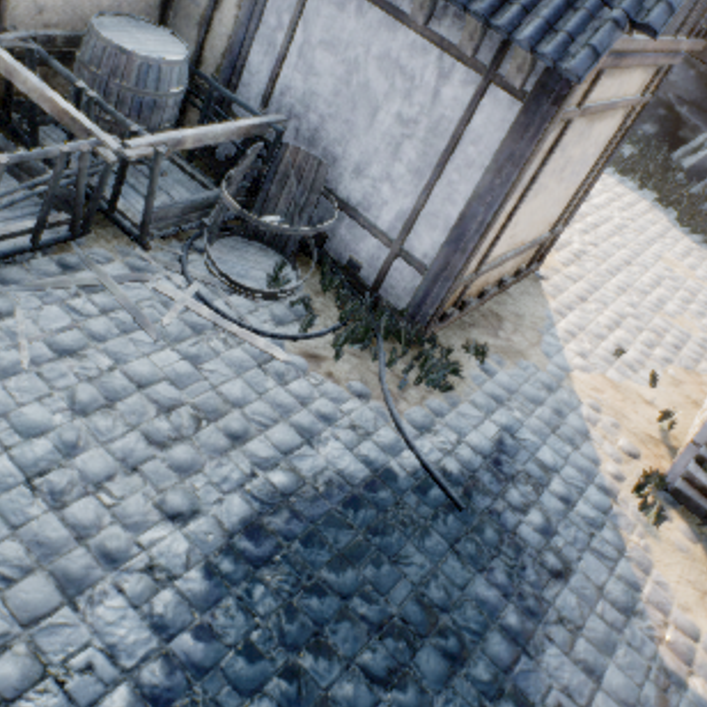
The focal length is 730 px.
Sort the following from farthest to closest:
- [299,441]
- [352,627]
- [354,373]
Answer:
1. [354,373]
2. [299,441]
3. [352,627]

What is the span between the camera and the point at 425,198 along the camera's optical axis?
21.1 ft

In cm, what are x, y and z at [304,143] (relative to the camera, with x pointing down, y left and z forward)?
(-208, 48, 705)

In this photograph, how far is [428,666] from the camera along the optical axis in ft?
15.1

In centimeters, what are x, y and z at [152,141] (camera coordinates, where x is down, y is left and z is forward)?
(-167, 156, 560)

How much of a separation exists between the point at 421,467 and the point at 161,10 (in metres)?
5.32

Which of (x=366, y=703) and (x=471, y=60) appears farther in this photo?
(x=471, y=60)

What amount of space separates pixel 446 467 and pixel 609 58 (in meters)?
3.46

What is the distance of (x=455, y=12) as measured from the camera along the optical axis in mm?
5744

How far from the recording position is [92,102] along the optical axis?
230 inches

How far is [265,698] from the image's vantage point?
13.4 ft

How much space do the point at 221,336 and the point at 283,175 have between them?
174cm

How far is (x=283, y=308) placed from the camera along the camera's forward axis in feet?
21.5

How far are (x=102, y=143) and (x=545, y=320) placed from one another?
5176 mm

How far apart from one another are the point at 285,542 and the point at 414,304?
284 centimetres

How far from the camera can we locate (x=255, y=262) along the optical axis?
22.5 feet

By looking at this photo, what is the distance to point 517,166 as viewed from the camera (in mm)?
5887

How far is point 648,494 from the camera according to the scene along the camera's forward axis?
6.57 metres

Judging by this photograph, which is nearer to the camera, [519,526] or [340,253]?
[519,526]

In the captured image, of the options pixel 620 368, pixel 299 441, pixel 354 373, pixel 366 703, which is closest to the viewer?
pixel 366 703

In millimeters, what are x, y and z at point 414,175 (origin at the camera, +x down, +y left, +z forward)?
(-1617, -550, 6470)

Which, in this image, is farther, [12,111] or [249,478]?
[12,111]

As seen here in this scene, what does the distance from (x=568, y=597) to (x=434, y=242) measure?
3.08 metres
